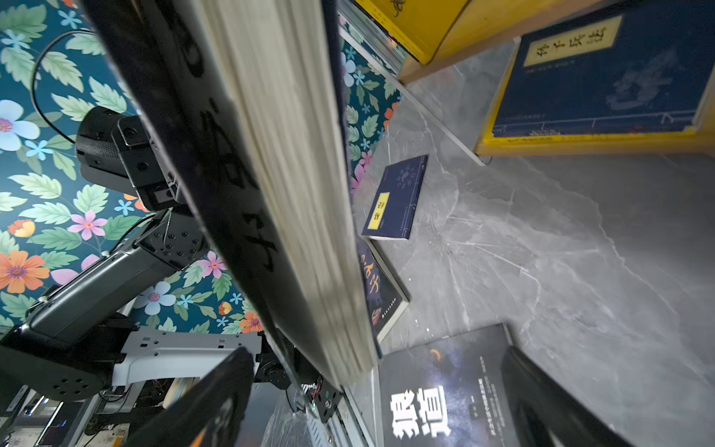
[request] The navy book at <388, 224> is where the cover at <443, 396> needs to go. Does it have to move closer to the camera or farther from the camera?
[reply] Farther
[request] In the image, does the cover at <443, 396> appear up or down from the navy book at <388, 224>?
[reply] Down
